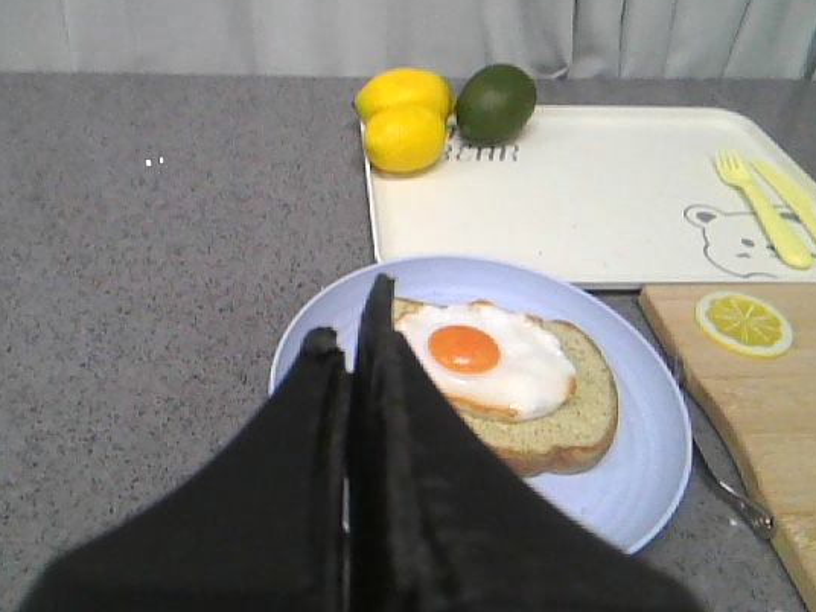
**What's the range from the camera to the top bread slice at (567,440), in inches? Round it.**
15 in

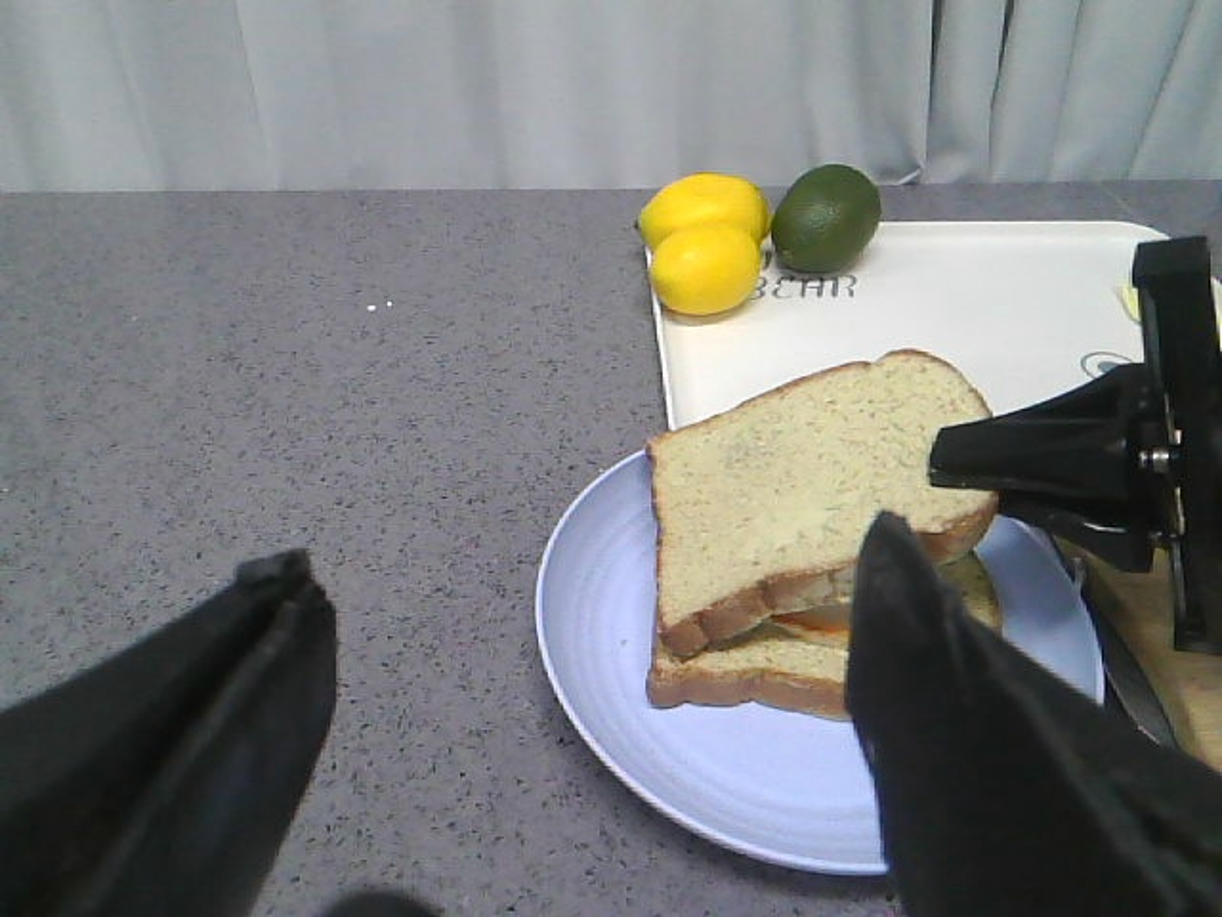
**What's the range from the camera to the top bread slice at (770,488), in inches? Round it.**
15 in

